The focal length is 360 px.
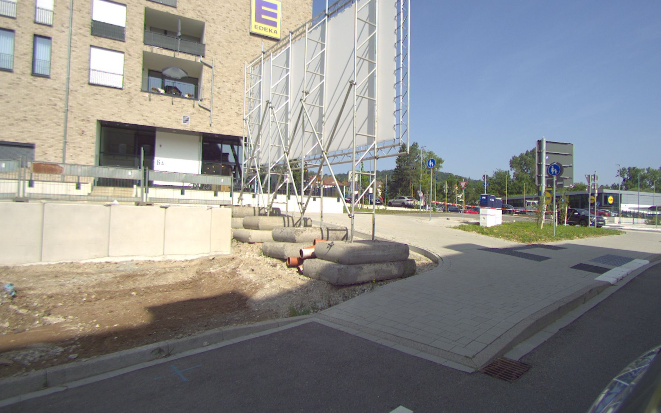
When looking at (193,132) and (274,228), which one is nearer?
(274,228)

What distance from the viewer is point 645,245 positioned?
1136 centimetres

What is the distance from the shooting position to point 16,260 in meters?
6.11

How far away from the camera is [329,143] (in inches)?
285

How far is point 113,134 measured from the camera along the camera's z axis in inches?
1306

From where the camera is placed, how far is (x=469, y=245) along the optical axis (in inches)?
390

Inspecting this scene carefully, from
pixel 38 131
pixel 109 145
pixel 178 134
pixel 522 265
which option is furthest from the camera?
pixel 109 145

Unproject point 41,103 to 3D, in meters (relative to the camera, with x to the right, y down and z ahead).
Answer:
(-17.57, -6.05, 22.12)

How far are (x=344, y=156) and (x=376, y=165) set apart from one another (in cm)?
107

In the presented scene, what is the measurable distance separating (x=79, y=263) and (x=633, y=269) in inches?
444

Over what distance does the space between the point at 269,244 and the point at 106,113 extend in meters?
21.8

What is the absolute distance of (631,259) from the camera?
9.22 meters

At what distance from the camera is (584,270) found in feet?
24.8

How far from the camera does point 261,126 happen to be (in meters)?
9.46

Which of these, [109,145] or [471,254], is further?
[109,145]

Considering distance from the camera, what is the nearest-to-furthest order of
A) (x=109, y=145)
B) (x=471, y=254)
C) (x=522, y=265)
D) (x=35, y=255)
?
(x=35, y=255) < (x=522, y=265) < (x=471, y=254) < (x=109, y=145)

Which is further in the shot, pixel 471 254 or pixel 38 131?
pixel 38 131

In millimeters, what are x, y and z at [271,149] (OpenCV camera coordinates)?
(-1670, -1572, 10324)

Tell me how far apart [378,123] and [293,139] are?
10.2 feet

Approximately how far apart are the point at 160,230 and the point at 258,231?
2.08 metres

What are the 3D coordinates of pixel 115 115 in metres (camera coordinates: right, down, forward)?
(-14.10, -5.73, 23.83)

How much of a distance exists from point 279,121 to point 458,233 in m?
6.73

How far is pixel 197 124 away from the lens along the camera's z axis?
26.1 meters
